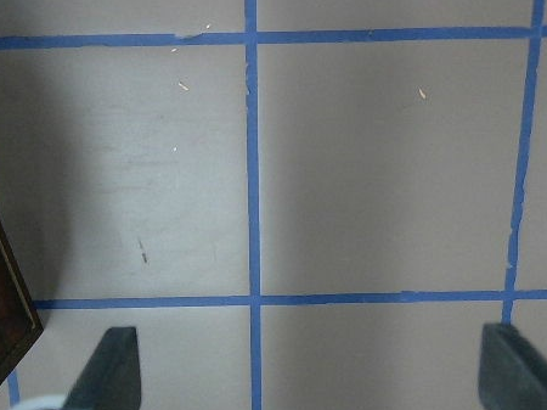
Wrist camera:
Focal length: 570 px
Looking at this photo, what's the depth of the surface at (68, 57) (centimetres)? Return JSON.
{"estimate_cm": 47.3}
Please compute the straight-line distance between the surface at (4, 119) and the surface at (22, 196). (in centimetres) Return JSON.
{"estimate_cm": 6.8}
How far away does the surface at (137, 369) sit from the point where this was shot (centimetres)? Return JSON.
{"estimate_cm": 14.5}
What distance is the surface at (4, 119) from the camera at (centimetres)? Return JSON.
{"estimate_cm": 48.5}
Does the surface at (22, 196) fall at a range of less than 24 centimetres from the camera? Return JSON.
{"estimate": false}
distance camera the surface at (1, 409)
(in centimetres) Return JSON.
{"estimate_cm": 55.6}
